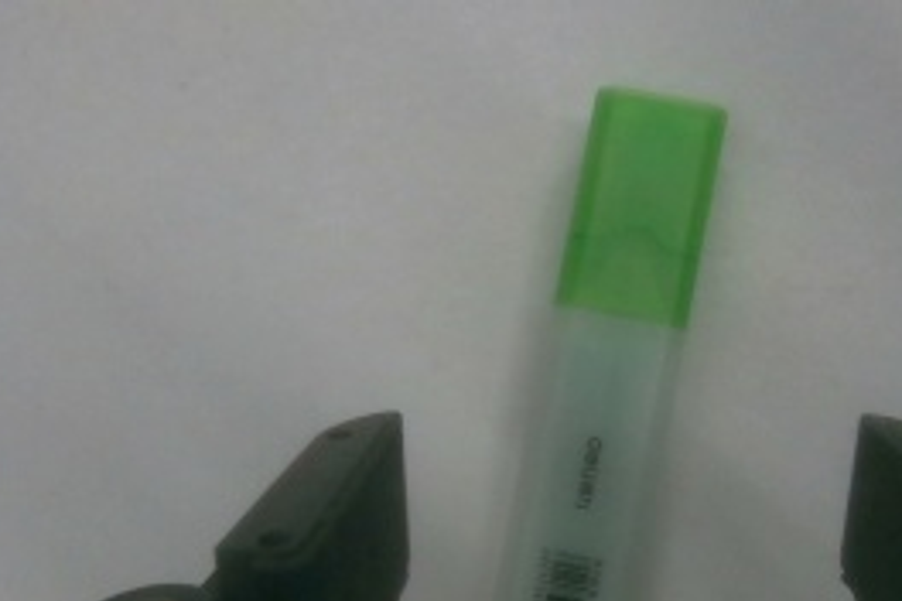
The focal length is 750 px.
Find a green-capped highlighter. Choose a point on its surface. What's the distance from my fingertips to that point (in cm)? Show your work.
Where the fingertips would meet: pixel (617, 452), depth ≈ 11.2 cm
Green-capped highlighter: pixel (654, 148), depth ≈ 13.3 cm
Ahead = object depth - fingertip depth = 13.3 - 11.2 = 2.1 cm
Right of the fingertips ≈ 0.8 cm
Down from the fingertips ≈ -5.3 cm
Straight-line distance = sqrt(ahead^2 + right^2 + down^2) = sqrt(2.1^2 + 0.8^2 + (-5.3)^2) = 5.8 cm
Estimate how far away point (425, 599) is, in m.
0.149
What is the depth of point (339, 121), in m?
0.154
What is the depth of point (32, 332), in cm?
15.0
